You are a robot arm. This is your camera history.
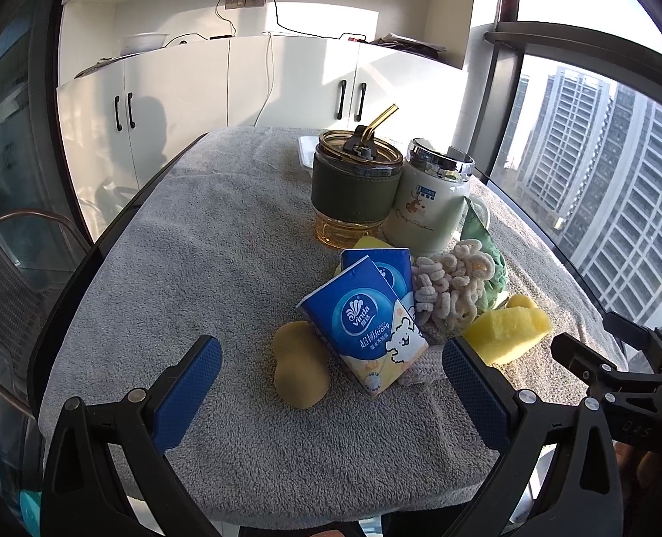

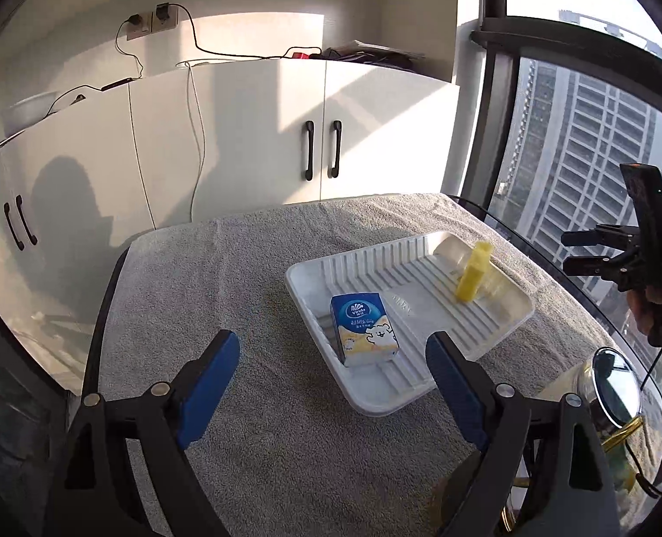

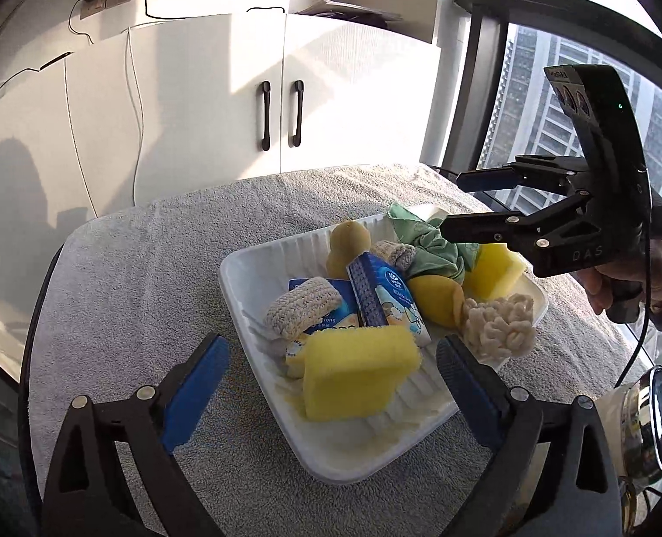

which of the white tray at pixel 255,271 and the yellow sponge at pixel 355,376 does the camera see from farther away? white tray
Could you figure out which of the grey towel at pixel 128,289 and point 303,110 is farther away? point 303,110
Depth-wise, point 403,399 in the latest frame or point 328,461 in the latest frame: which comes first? point 328,461 in the latest frame
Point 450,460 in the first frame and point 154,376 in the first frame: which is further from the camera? point 154,376 in the first frame
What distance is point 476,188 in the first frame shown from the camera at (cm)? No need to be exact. 52
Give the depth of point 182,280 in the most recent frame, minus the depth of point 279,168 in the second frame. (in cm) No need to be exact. -29
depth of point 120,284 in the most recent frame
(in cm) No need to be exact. 22
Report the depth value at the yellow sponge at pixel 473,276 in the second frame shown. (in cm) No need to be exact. 29
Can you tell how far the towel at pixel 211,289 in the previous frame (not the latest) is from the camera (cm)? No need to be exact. 31
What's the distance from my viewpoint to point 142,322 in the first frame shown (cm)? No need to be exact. 19
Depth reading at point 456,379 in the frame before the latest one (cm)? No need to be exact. 8
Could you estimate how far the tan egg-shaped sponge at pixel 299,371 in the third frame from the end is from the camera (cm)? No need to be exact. 15
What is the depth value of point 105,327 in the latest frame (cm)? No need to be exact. 18
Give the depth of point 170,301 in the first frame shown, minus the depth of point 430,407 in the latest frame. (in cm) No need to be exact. 5
